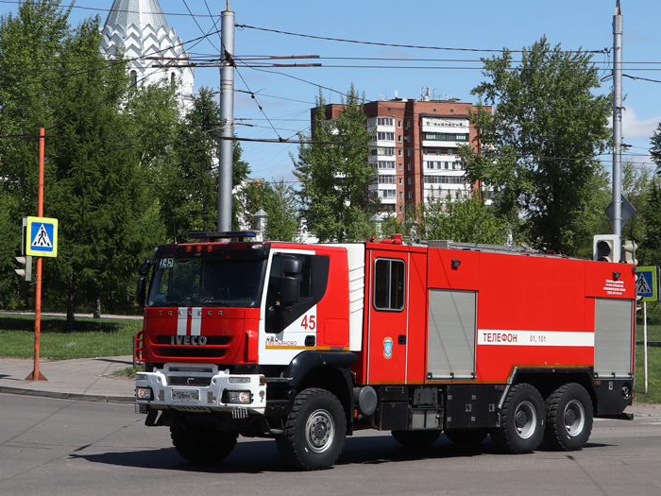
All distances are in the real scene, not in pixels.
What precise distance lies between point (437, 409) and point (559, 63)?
52.9m

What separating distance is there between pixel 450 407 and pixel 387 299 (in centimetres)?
193

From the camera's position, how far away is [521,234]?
6348 cm

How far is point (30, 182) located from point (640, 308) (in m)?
32.6

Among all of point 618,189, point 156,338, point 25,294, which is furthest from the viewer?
point 25,294

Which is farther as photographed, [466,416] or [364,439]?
[364,439]

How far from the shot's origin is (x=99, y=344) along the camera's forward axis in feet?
112

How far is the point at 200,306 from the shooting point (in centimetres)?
1224

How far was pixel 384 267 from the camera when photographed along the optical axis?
43.1 ft

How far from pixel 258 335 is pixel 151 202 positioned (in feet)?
112

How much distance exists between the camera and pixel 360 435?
1764 cm

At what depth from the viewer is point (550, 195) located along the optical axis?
6222 centimetres

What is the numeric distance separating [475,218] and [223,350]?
42.6m

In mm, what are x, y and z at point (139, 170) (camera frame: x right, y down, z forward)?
(-7722, -3130, 40027)

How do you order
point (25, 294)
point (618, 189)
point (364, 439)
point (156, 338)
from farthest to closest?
point (25, 294)
point (618, 189)
point (364, 439)
point (156, 338)

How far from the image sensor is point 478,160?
62807 millimetres

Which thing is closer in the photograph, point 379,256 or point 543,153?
point 379,256

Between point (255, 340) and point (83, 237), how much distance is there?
2761 cm

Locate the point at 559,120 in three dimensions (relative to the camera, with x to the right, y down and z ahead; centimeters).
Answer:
(1408, -784, 6037)

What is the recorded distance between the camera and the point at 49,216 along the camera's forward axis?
37.7 metres

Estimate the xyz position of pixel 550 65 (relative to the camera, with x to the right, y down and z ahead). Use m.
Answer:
(14.15, -11.69, 62.93)

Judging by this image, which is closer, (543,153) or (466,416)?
(466,416)

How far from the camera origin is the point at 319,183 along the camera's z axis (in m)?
67.3
